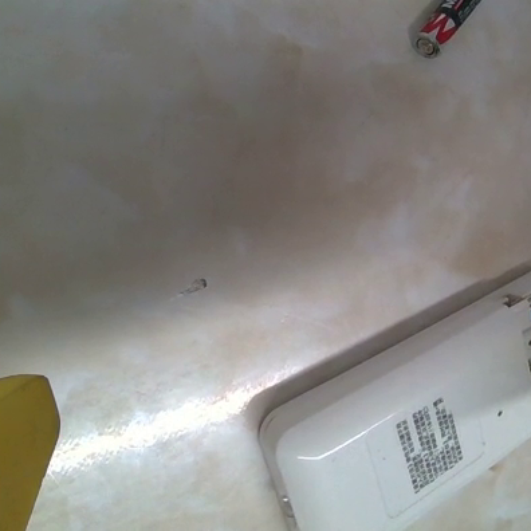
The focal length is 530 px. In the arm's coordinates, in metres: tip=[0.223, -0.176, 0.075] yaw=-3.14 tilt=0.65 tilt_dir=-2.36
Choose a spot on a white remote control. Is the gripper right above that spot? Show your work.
White remote control: pixel (431, 410)
Where the gripper would land: (210, 330)
Error right in the image ~ 0.065 m
Error up in the image ~ -0.028 m
Image right, in the arm's axes = (cos(yaw), sin(yaw)) = (cos(-3.14), sin(-3.14)) = (-1.000, -0.002)
Image up, in the arm's axes = (-sin(yaw), cos(yaw)) = (0.002, -1.000)
Move = error right * image right + error up * image up = 0.065 * (-1.000, -0.002) + (-0.028) * (0.002, -1.000) = (-0.065, 0.028) m
Target = tip + move = (0.223, -0.176) + (-0.065, 0.028) = (0.158, -0.148) m
Distance to move = sqrt((-0.065)**2 + 0.028**2) = 0.071 m
Lined up (within 0.02 m)? 0.071 >= 0.02, so no
